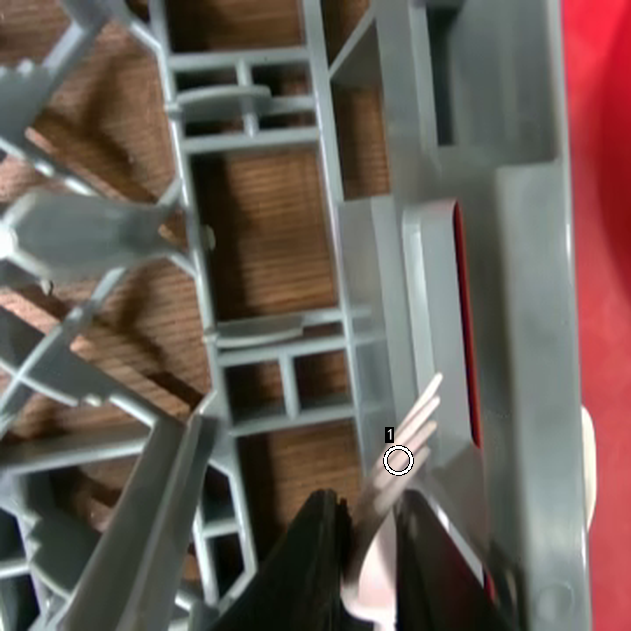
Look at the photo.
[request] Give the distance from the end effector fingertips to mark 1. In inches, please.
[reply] Distance is 0.4 inches.
